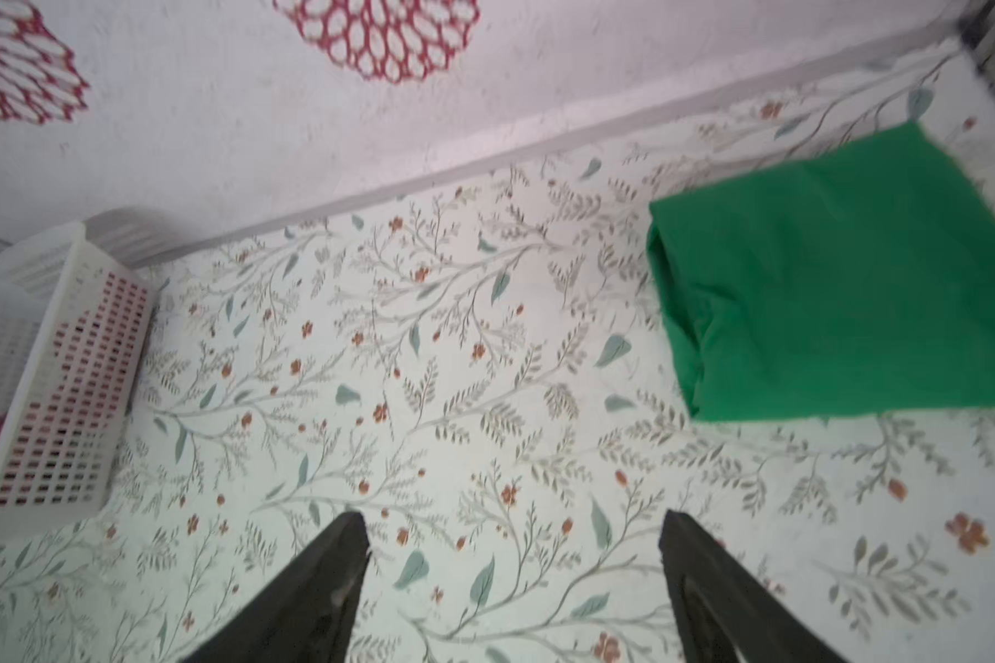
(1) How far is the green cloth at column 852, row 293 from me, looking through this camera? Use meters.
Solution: 0.231m
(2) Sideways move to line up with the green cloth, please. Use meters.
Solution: right by 0.213m
